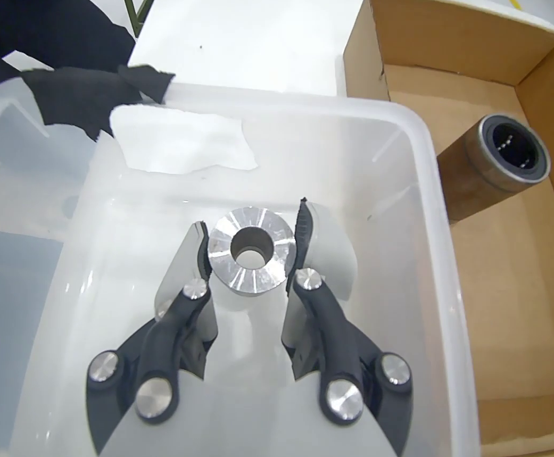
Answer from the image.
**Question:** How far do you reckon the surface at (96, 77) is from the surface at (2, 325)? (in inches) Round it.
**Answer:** 5 inches

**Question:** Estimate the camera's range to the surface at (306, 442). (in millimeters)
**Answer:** 52 millimeters

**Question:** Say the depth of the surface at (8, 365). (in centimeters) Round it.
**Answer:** 12 centimeters

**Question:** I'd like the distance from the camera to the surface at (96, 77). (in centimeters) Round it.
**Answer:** 10 centimeters

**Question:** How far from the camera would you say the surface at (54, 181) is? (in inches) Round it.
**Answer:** 5 inches

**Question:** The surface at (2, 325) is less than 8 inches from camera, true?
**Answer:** yes

